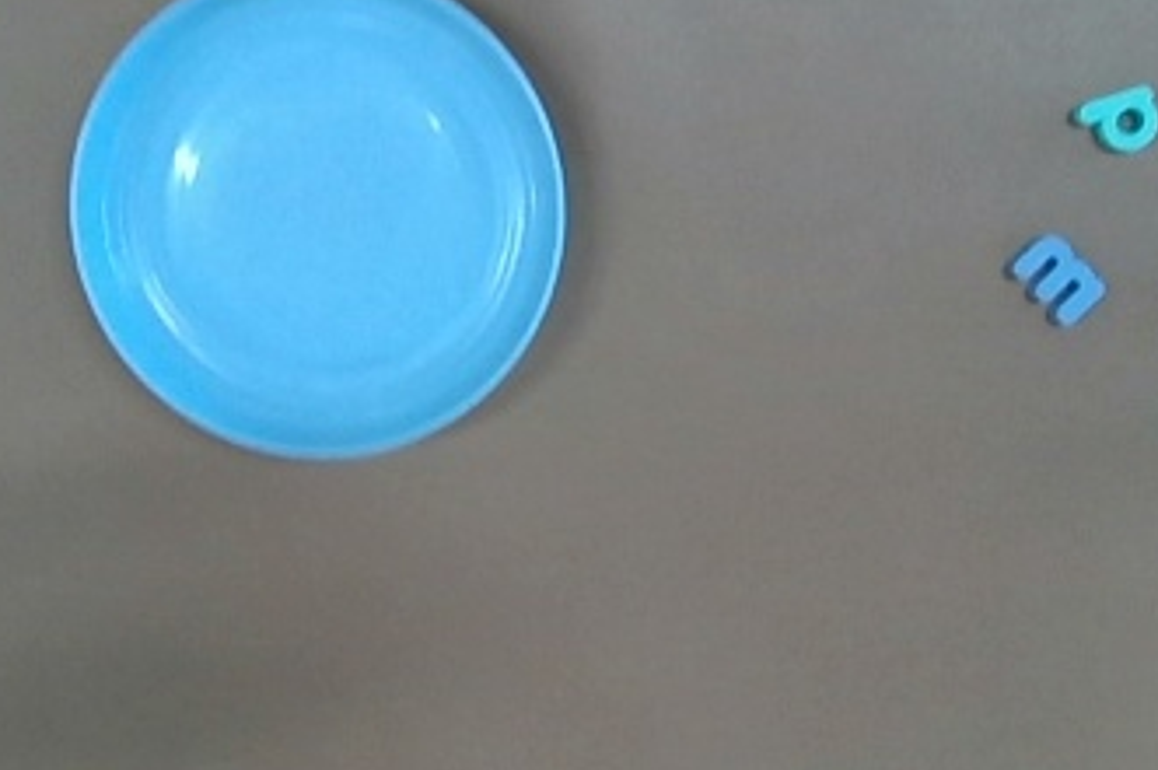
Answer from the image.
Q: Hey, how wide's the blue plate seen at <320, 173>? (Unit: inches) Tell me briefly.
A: The blue plate seen at <320, 173> is roughly 7.8 inches across.
